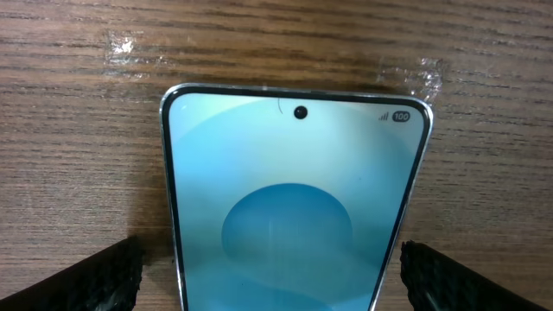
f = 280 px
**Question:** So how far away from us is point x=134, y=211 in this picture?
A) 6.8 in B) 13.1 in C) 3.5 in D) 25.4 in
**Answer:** C) 3.5 in

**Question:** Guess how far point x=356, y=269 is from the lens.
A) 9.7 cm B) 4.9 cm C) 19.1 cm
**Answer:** A) 9.7 cm

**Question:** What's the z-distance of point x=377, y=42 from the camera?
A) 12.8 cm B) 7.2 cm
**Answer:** B) 7.2 cm

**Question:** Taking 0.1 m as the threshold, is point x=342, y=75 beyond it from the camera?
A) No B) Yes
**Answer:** A) No

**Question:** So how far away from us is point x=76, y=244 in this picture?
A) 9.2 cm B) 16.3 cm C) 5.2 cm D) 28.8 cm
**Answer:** A) 9.2 cm

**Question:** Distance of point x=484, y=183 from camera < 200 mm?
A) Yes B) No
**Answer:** A) Yes

